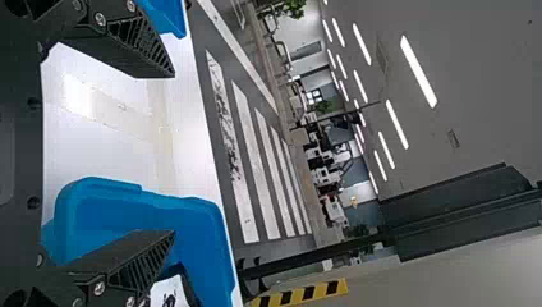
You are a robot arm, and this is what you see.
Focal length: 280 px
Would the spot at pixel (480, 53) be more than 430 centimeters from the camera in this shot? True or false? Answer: False.
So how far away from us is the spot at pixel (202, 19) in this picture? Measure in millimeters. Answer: About 3603 millimeters.
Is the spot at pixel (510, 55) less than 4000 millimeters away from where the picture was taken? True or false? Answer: True.
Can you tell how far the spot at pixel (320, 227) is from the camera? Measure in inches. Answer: About 283.3 inches.
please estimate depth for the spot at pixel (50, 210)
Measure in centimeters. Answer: About 25.2 centimeters.
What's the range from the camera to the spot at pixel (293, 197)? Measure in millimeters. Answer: About 5589 millimeters.
